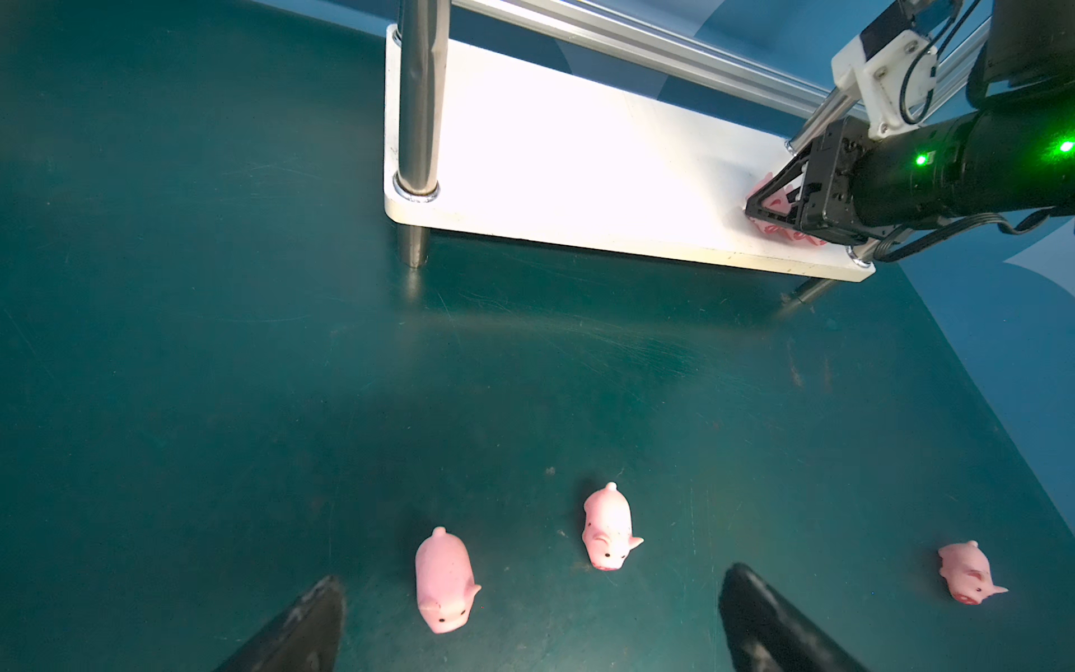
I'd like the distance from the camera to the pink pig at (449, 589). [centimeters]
19.8 centimeters
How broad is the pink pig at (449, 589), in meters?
0.029 meters
